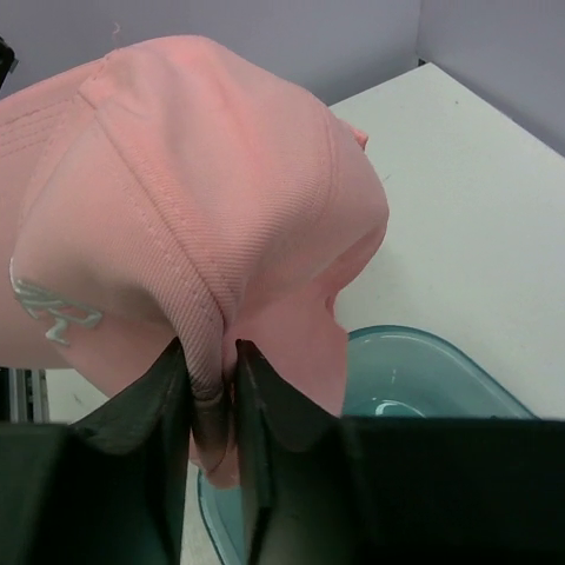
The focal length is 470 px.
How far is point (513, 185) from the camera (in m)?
0.558
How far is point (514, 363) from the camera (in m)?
0.439
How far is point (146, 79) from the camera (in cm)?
15.7
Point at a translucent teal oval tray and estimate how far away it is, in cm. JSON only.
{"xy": [407, 371], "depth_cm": 41.6}
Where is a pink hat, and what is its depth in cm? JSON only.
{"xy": [164, 191], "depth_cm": 12.9}
